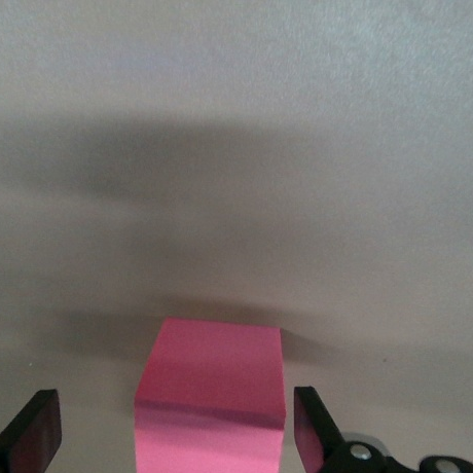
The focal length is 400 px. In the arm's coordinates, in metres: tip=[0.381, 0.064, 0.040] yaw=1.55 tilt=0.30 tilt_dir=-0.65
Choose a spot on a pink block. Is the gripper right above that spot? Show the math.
Pink block: at (209, 396)
Where the gripper would land: (177, 393)
Offset right in the picture ~ 0.016 m
Offset up in the picture ~ 0.011 m
Picture right, in the arm's axes = (cos(yaw), sin(yaw)) = (cos(1.55), sin(1.55)) = (0.021, 1.000)
Picture up, in the arm's axes = (-sin(yaw), cos(yaw)) = (-1.000, 0.021)
Move = offset right * picture right + offset up * picture up = 0.016 * (0.021, 1.000) + 0.011 * (-1.000, 0.021) = (-0.011, 0.016) m
Target = tip + move = (0.381, 0.064) + (-0.011, 0.016) = (0.370, 0.080) m
Length of the move = sqrt((-0.011)**2 + 0.016**2) = 0.019 m
Lined up (within 0.02 m)? 0.019 < 0.02, so yes
